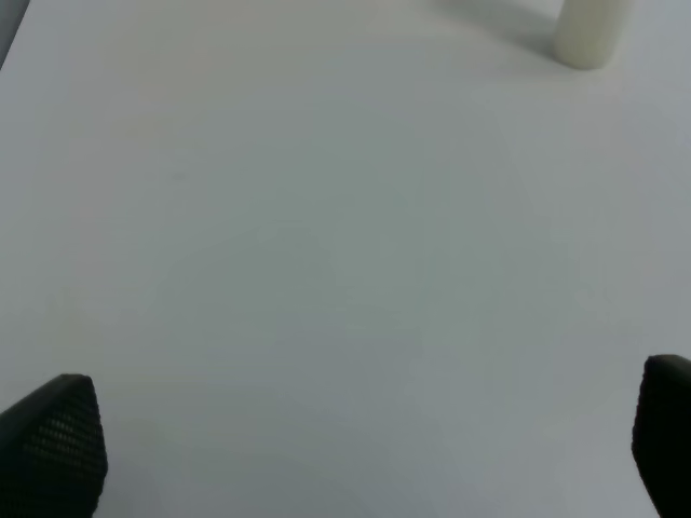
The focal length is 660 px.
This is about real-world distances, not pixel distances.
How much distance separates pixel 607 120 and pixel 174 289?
333 millimetres

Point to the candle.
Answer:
(592, 29)

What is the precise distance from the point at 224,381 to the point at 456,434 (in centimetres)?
13.3

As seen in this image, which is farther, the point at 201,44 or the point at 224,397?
the point at 201,44

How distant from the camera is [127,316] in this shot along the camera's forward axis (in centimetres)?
39.5

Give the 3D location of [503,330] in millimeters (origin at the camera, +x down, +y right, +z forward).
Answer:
(42, 93, 397)

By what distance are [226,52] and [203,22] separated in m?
0.041

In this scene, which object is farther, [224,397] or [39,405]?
[224,397]

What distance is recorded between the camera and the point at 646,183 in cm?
46.0

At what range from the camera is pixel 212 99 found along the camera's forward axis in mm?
493

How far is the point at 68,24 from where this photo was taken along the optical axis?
1.751 ft

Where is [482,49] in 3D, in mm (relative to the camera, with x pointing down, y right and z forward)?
(-169, 107, 531)

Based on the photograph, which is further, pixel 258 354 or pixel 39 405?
pixel 258 354

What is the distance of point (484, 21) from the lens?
55.0 cm

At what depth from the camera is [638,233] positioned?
43.7 centimetres

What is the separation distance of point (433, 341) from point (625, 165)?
20.1 centimetres

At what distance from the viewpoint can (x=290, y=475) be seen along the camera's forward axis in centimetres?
34.8

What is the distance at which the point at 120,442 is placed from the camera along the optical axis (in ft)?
1.163
